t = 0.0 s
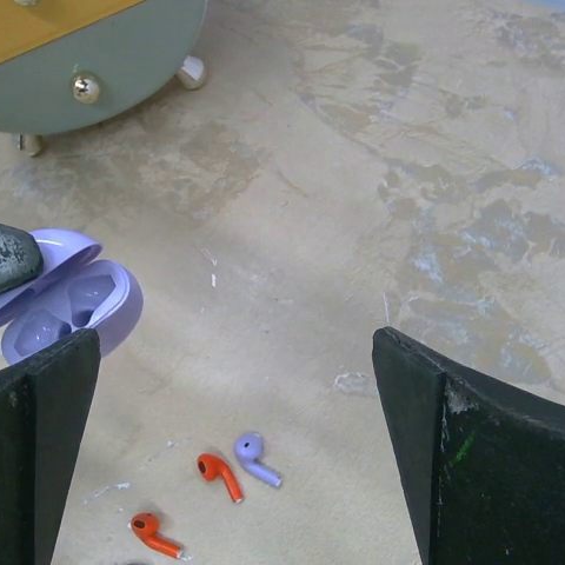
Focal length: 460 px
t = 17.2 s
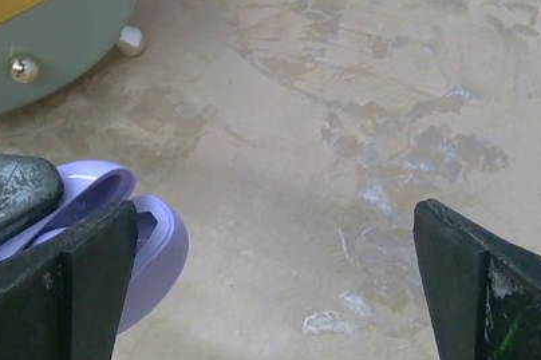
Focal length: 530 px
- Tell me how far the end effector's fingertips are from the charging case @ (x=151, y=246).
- 3.6 cm
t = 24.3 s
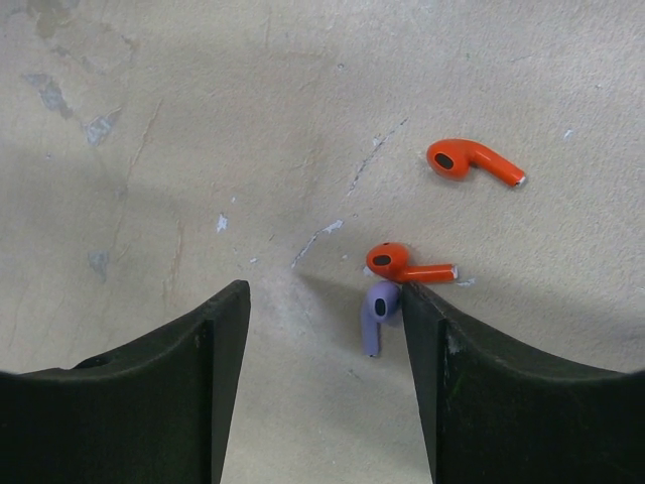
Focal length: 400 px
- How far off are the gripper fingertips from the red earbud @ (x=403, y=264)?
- 3.0 cm
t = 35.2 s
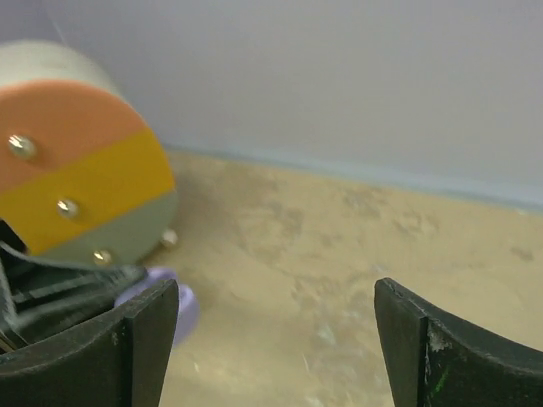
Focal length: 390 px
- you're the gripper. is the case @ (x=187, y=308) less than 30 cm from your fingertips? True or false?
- true
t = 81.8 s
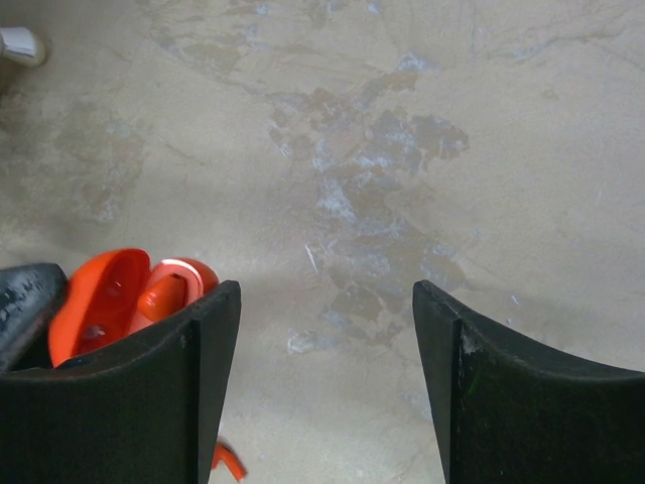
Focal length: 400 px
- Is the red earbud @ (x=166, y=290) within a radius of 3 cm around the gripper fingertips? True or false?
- false
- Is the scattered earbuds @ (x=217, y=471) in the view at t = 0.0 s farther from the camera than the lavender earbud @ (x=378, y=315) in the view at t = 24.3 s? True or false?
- true
